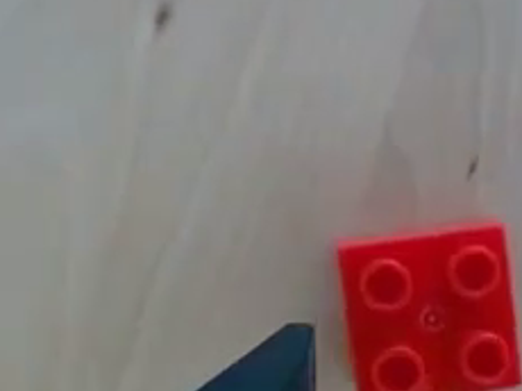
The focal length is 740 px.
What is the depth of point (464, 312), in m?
0.141
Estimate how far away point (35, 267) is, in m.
0.151
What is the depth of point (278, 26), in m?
0.151
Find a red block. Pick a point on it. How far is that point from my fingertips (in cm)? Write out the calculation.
Where the fingertips would meet: at (426, 363), depth ≈ 11.0 cm
Red block: at (430, 280), depth ≈ 13.9 cm
Ahead = object depth - fingertip depth = 13.9 - 11.0 = 2.9 cm
Right of the fingertips ≈ 0.3 cm
Down from the fingertips ≈ -1.0 cm
Total distance = sqrt(ahead^2 + right^2 + down^2) = sqrt(2.9^2 + 0.3^2 + (-1.0)^2) = 3.1 cm
